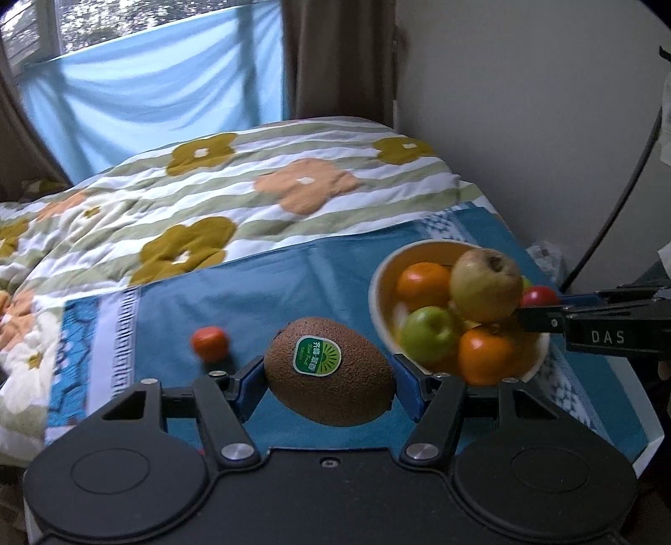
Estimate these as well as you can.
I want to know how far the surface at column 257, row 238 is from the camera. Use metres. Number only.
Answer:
0.701
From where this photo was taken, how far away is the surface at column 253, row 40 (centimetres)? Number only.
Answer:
107.1
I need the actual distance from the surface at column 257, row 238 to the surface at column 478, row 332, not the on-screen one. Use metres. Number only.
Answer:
0.561
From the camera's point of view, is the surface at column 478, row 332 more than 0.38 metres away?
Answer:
no
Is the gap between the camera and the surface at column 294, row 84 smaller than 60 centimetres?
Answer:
no
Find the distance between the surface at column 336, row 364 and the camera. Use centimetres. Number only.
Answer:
12.2
